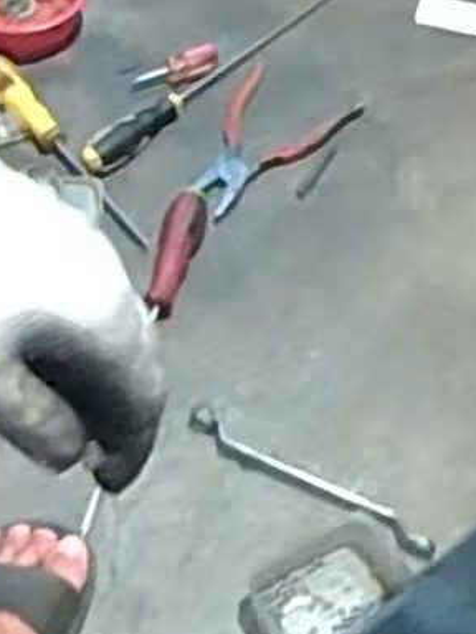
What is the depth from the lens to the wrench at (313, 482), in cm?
86.3
